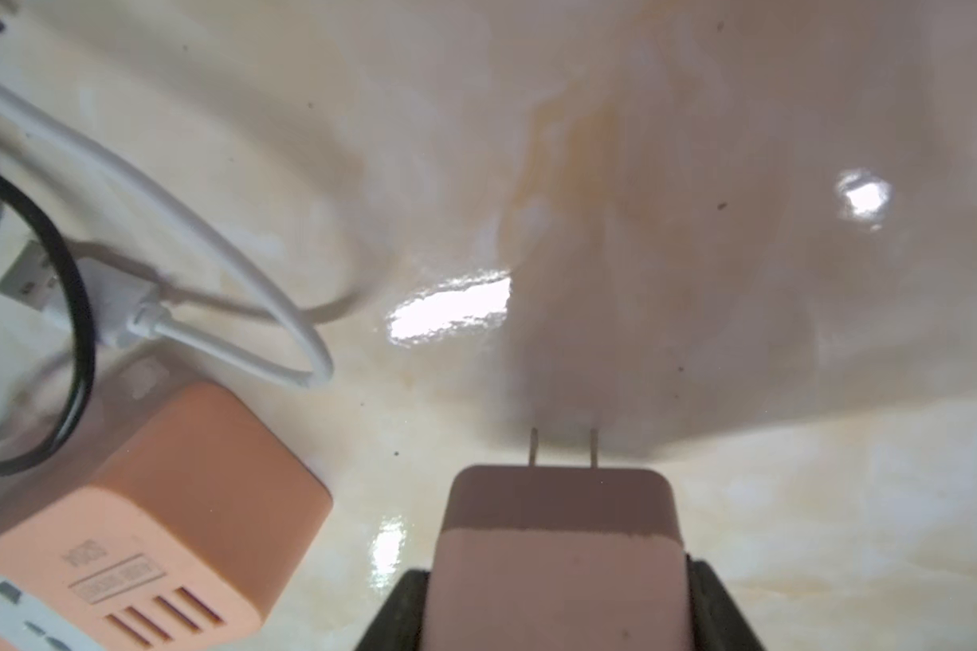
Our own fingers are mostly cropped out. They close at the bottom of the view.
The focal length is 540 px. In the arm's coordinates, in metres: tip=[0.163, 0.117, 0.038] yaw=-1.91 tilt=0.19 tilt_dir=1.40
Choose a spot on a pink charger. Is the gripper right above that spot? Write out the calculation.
Pink charger: pixel (557, 630)
Where the gripper would land: (579, 461)
Gap right in the picture ≈ 0.003 m
Gap up in the picture ≈ 0.013 m (measured in the arm's xy plane; from this camera angle, the point appears below the landing spot)
Picture right, in the arm's axes = (cos(yaw), sin(yaw)) = (cos(-1.91), sin(-1.91)) = (-0.333, -0.943)
Picture up, in the arm's axes = (-sin(yaw), cos(yaw)) = (0.943, -0.333)
Move = gap right × picture right + gap up × picture up = 0.003 × (-0.333, -0.943) + 0.013 × (0.943, -0.333) = (0.011, -0.007) m
Goal = tip + move = (0.163, 0.117) + (0.011, -0.007) = (0.174, 0.110) m
Distance to move = √(0.011² + (-0.007)²) = 0.013 m
Lined up (within 0.02 m)? 0.013 < 0.02, so yes
